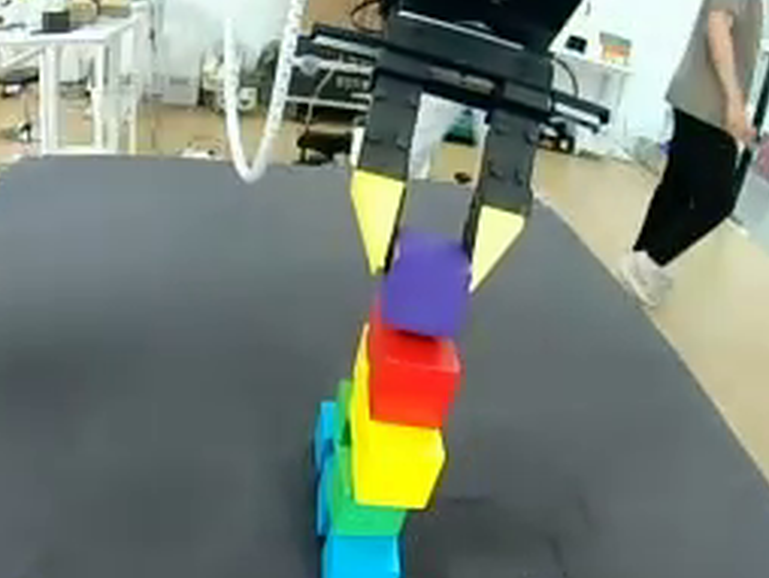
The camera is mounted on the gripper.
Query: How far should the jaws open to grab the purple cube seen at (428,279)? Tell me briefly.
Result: About 0.031 metres, judging by the image.
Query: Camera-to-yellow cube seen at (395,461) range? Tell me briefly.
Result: Approximately 0.248 metres.
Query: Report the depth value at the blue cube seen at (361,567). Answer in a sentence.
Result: The camera is 0.275 metres from the blue cube seen at (361,567).
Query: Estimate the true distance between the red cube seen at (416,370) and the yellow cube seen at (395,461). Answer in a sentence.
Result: They're about 0.037 metres apart.
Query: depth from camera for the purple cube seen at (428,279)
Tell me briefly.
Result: About 0.238 metres from the camera.
